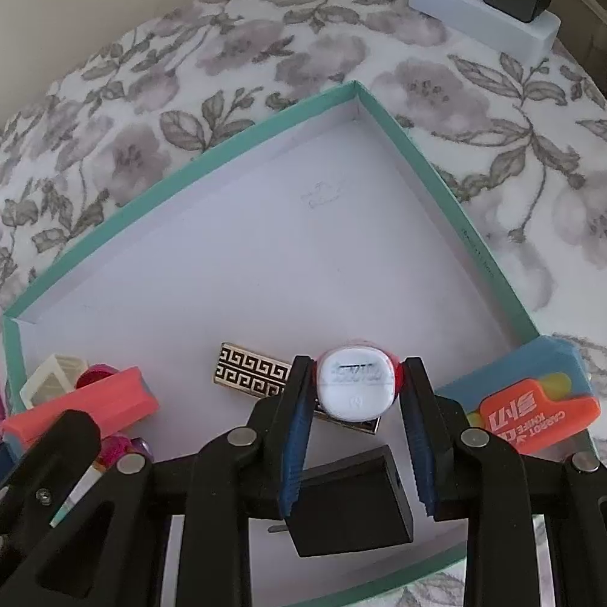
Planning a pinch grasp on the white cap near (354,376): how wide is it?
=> ~0.020 m
